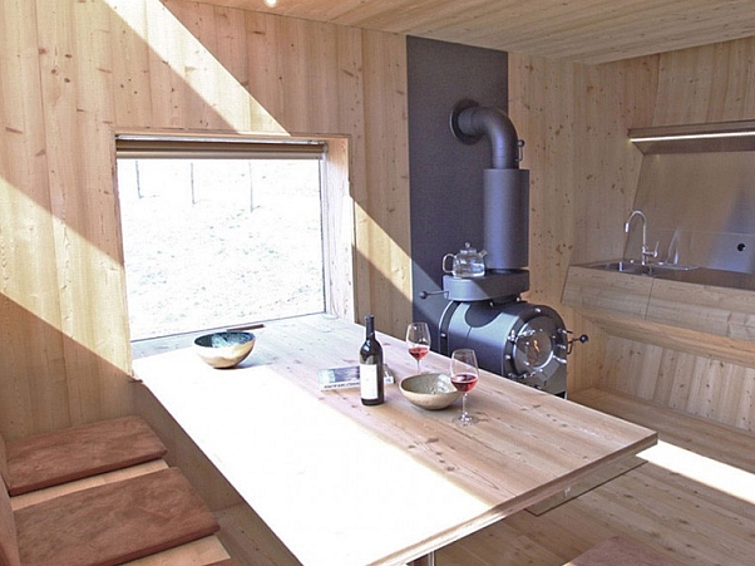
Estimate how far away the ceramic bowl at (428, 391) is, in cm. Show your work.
Opposite edges: (400, 390), (457, 390)
Physical size ≈ 18.4 cm
Size in pixels = 457 − 400 = 57 px
Focal length ≈ 630 px
Depth = focal length × physical size ÷ size in pixels = 630 × 18.4 ÷ 57 = 203.4 cm
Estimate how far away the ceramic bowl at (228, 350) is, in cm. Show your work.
Opposite edges: (194, 348), (255, 341)
Physical size ≈ 23.5 cm
Size in pixels = √((255 − 194)² + (348 − 341)²) = 61 px
Depth = focal length × physical size ÷ size in pixels = 630 × 23.5 ÷ 61 = 242.7 cm
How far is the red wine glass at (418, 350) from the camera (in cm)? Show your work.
Opposite edges: (418, 322), (418, 372)
Physical size ≈ 16.9 cm
Size in pixels = 372 − 322 = 50 px
Depth = focal length × physical size ÷ size in pixels = 630 × 16.9 ÷ 50 = 212.9 cm
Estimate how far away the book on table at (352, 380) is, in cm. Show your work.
Opposite edges: (318, 380), (393, 373)
Physical size ≈ 26.5 cm
Size in pixels = √((393 − 318)² + (380 − 373)²) = 75 px
Depth = focal length × physical size ÷ size in pixels = 630 × 26.5 ÷ 75 = 222.6 cm
